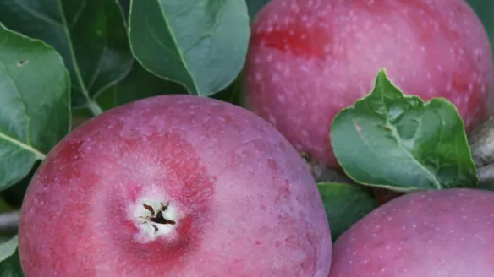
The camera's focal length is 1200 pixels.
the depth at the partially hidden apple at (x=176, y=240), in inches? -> approx. 10.8 in
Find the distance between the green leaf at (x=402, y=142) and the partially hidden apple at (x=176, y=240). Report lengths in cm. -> approx. 7.3 cm
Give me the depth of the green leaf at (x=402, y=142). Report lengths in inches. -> approx. 12.5 in
